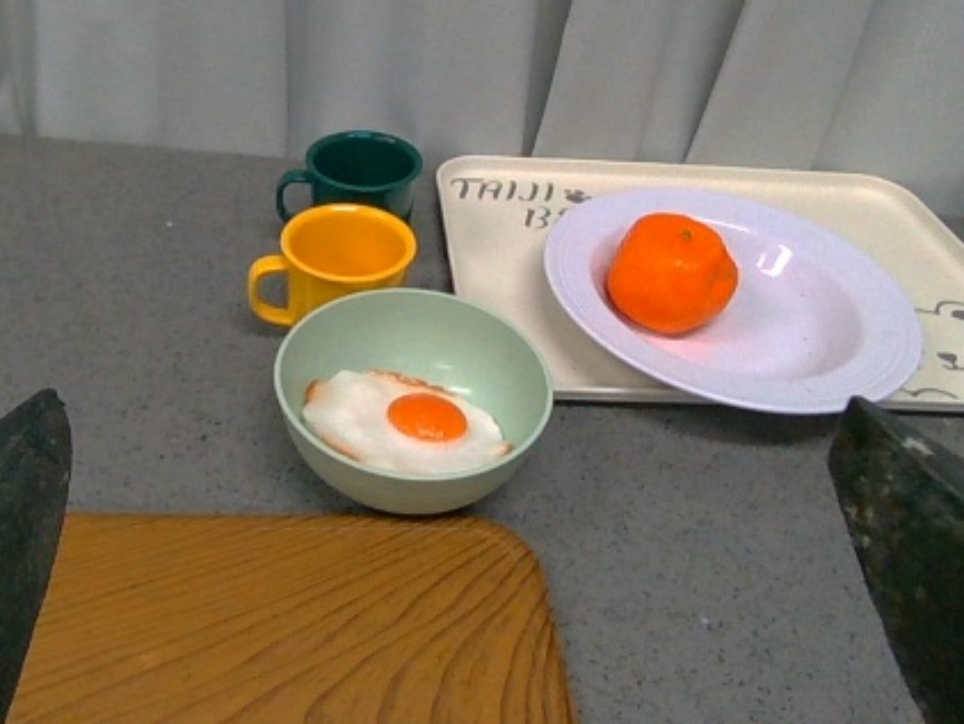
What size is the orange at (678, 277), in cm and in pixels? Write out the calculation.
Actual size ≈ 6.9 cm
Opposite edges: (620, 249), (727, 302)
Size in the image = √((727 − 620)² + (302 − 249)²) = 119 px
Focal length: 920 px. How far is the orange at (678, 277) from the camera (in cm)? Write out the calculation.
Depth = focal length × actual size / size in the image = 920 × 6.9 / 119 = 53.3 cm
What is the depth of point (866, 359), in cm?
53.7
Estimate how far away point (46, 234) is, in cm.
62.9
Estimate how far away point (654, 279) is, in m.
0.533
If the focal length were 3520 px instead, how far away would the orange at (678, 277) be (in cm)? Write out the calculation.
Depth = focal length × actual size / size in the image = 3520 × 6.9 / 119 = 204.1 cm
